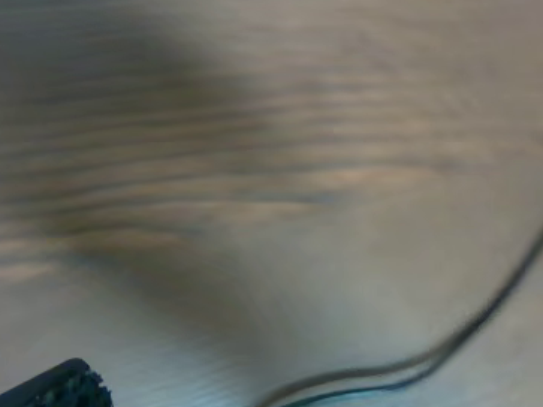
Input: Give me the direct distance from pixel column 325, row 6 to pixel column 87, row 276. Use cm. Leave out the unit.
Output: 21.3
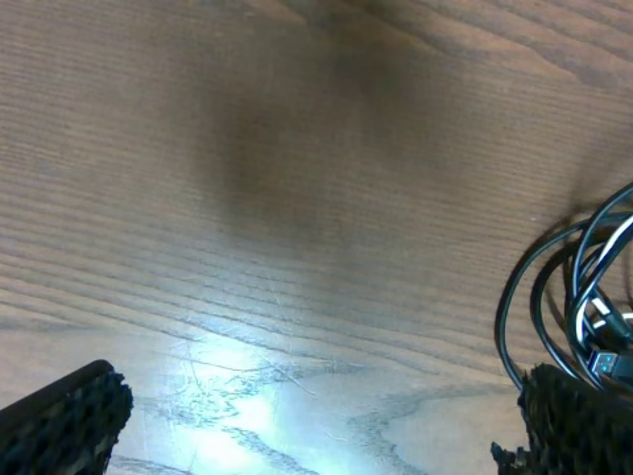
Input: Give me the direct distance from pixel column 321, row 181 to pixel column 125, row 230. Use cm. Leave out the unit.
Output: 10.8
